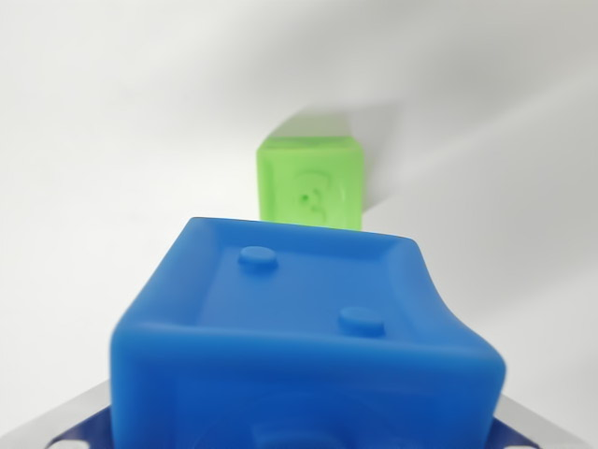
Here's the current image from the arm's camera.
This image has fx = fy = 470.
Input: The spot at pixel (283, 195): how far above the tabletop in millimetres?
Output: 50 mm
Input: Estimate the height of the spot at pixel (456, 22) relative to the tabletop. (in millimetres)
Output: 0 mm
